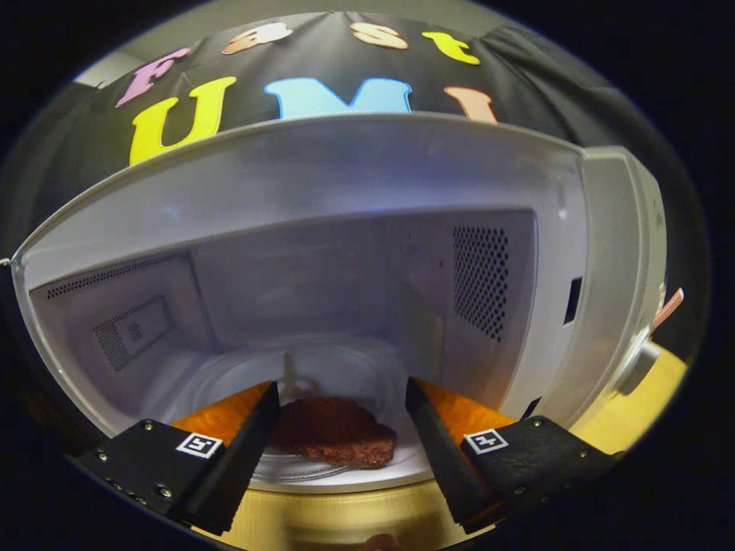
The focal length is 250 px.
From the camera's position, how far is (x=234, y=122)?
388 millimetres

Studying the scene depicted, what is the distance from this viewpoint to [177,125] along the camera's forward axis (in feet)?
1.158

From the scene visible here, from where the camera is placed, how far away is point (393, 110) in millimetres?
437

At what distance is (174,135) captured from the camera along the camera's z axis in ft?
1.176

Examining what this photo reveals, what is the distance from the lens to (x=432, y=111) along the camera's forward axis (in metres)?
0.447

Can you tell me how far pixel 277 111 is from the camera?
15.75 inches

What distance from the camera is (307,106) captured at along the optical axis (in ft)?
1.337

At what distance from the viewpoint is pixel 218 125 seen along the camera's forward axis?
1.250 feet
